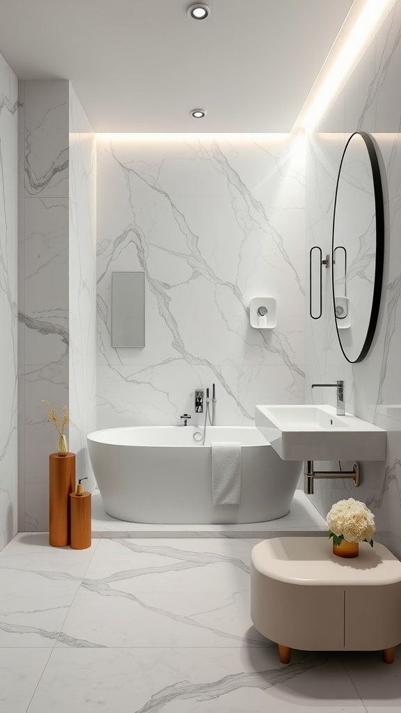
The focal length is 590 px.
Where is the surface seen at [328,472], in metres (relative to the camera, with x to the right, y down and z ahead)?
(0.65, 0.59, 2.97)

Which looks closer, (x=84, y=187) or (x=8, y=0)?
(x=8, y=0)

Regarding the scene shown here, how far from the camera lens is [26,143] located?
11.9 feet

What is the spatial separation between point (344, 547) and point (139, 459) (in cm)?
160

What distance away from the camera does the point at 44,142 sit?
3.64m

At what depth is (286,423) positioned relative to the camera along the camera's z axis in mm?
3584

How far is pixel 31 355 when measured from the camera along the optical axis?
3.66 metres

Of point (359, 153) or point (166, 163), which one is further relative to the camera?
point (166, 163)

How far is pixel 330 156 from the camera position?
3.71 m

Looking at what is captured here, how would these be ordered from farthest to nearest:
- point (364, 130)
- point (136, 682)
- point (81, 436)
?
1. point (81, 436)
2. point (364, 130)
3. point (136, 682)

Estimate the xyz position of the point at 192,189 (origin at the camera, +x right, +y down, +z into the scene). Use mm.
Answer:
(-63, -1307, 4605)

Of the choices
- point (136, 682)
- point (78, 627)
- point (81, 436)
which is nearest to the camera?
point (136, 682)

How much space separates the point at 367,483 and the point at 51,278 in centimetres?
222

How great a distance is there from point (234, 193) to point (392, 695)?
3585mm

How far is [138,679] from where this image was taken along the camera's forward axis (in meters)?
2.08

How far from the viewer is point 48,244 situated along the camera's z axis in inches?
144

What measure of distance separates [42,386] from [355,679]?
7.89 ft

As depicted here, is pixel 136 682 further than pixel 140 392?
No

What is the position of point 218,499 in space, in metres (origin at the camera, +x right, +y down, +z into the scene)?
(0.11, 0.88, 3.60)

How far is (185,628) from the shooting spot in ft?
8.04

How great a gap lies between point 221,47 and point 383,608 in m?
2.91

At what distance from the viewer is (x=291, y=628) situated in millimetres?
2127

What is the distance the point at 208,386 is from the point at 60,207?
1771 mm
